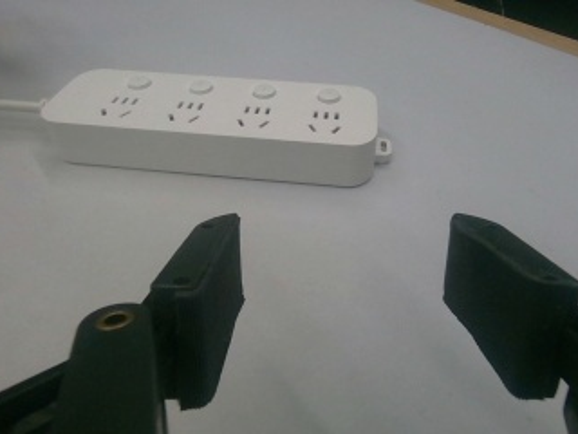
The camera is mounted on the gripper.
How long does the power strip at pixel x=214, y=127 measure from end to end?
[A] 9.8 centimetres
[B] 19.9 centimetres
[B]
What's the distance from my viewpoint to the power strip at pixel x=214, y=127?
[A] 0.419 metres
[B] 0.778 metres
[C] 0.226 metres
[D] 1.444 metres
[C]
